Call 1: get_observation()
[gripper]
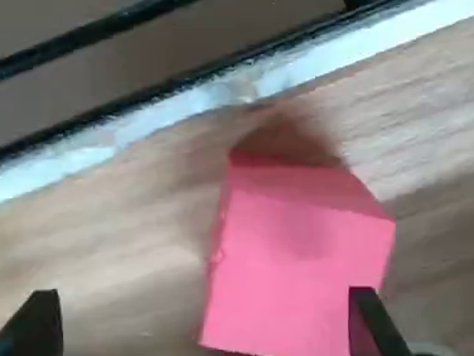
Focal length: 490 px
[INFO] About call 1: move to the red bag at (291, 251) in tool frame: right 28 millimeters; up 6 millimeters; forward 16 millimeters
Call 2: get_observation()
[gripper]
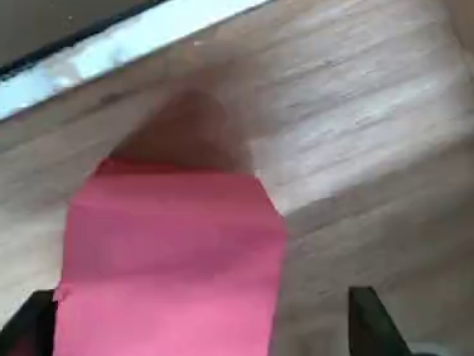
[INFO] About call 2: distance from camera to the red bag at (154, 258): 131 millimeters
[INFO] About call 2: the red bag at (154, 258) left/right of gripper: left
